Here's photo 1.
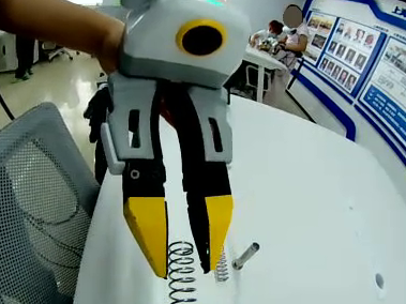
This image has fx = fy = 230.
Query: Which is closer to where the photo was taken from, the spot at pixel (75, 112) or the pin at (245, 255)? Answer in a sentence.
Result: Of the pin at (245, 255) and the spot at pixel (75, 112), the one nearer the lens is the pin at (245, 255).
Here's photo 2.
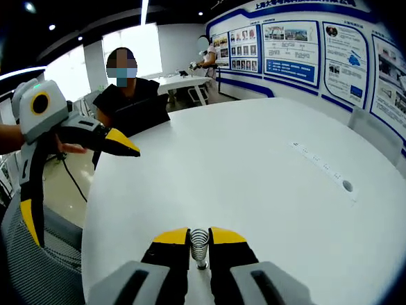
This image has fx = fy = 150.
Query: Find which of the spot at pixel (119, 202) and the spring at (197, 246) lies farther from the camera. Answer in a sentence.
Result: Between the spot at pixel (119, 202) and the spring at (197, 246), the greater distance from the camera belongs to the spot at pixel (119, 202).
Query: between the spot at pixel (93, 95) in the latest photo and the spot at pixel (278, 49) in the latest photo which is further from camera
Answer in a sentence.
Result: From the camera's viewpoint, the farther of the spot at pixel (93, 95) in the latest photo and the spot at pixel (278, 49) in the latest photo is the spot at pixel (93, 95) in the latest photo.
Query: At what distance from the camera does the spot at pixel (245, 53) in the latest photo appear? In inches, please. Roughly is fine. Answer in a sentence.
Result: Seen from the camera, the spot at pixel (245, 53) in the latest photo lies at a depth of 99 inches.
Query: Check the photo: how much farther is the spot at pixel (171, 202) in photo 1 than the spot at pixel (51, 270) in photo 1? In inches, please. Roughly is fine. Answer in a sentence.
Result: The depth offset of the spot at pixel (171, 202) in photo 1 relative to the spot at pixel (51, 270) in photo 1 is 5 inches.
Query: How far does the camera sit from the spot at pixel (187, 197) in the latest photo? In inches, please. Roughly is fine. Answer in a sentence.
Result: Seen from the camera, the spot at pixel (187, 197) in the latest photo lies at a depth of 10 inches.
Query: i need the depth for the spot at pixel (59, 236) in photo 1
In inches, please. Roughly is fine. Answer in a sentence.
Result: The camera is separated from the spot at pixel (59, 236) in photo 1 by 10 inches.
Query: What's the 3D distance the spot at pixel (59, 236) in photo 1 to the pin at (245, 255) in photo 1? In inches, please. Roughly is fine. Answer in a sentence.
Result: The vector from the spot at pixel (59, 236) in photo 1 to the pin at (245, 255) in photo 1 has a length of 10 inches.
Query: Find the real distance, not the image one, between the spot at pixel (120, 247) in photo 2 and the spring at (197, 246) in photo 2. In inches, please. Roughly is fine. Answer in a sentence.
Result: The estimated distance from the spring at (197, 246) in photo 2 to the spot at pixel (120, 247) in photo 2 is 7 inches.
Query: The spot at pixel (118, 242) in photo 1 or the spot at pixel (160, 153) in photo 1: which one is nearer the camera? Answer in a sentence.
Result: Of the spot at pixel (118, 242) in photo 1 and the spot at pixel (160, 153) in photo 1, the shallower in depth is the spot at pixel (160, 153) in photo 1.
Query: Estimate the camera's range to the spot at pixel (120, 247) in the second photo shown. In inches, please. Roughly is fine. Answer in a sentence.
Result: Relative to the camera, the spot at pixel (120, 247) in the second photo shown sits at a depth of 7 inches.
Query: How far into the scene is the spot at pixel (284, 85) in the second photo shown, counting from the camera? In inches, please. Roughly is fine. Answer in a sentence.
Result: The photo places the spot at pixel (284, 85) in the second photo shown at a depth of 79 inches.
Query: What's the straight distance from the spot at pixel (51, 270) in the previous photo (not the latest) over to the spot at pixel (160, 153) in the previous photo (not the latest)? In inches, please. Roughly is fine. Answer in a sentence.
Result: The segment joining the spot at pixel (51, 270) in the previous photo (not the latest) and the spot at pixel (160, 153) in the previous photo (not the latest) has a length of 10 inches.
